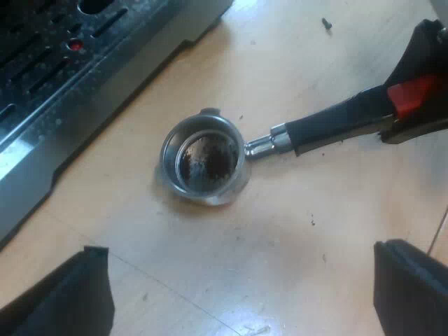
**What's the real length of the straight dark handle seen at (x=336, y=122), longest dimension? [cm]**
Estimated 7 cm.

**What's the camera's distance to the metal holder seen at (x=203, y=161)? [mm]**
The depth is 316 mm.

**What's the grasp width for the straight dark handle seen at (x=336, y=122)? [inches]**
Around 1 in, I'd say.

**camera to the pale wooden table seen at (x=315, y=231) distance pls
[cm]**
The depth is 31 cm.

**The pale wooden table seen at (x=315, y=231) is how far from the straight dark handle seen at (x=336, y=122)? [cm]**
It's about 8 cm.

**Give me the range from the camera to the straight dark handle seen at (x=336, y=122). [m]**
0.29 m from the camera.

